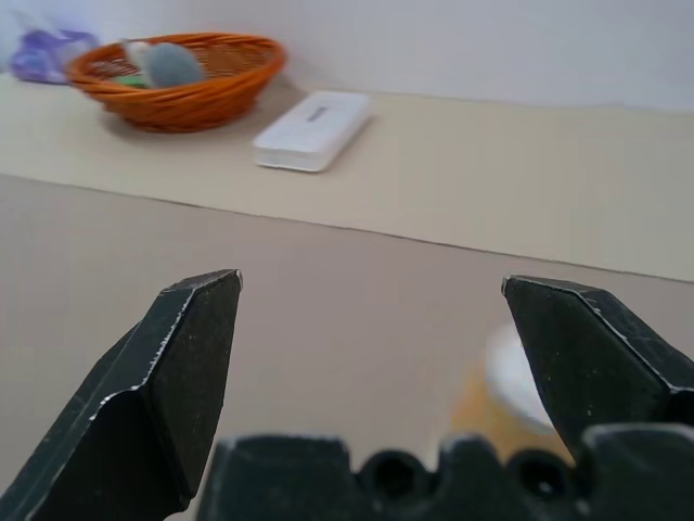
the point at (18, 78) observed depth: 0.776 m.
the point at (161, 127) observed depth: 0.553 m.
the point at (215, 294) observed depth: 0.083 m.
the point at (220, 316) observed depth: 0.086 m.
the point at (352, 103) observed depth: 0.557 m.
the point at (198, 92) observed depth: 0.500 m.
